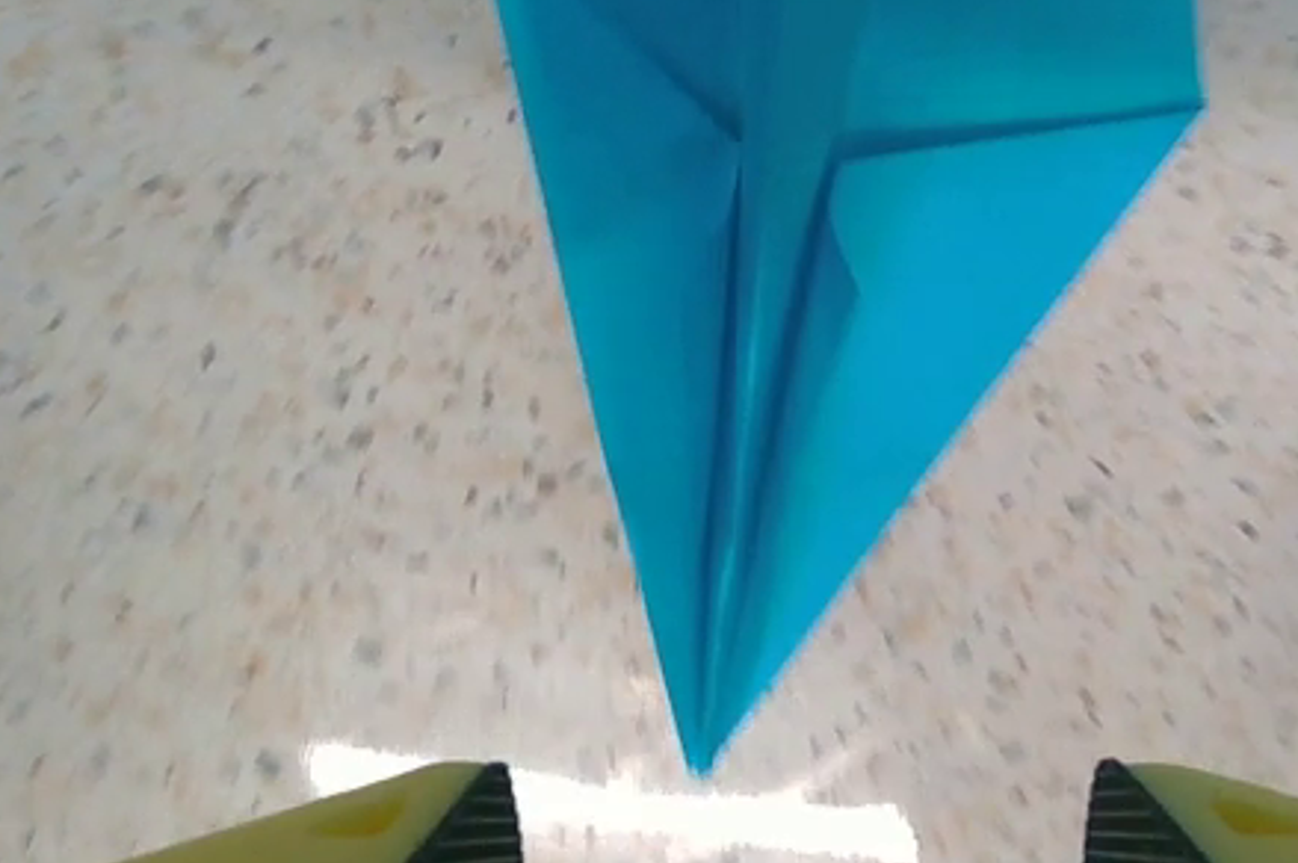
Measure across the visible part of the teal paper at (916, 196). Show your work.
Physical size ≈ 8.8 cm
Opposite edges: (554, 227), (1153, 176)
Apparent size = √((1153 − 554)² + (227 − 176)²) = 601 px
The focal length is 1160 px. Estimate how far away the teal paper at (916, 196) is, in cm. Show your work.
Distance from the camera = focal length × physical size ÷ apparent size = 1160 × 8.8 ÷ 601 = 17.0 cm
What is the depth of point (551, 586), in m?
0.182
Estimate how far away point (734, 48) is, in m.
0.165
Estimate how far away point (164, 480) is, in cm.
17.6
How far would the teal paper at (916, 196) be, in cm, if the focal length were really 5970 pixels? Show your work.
Distance from the camera = focal length × physical size ÷ apparent size = 5970 × 8.8 ÷ 601 = 87.4 cm
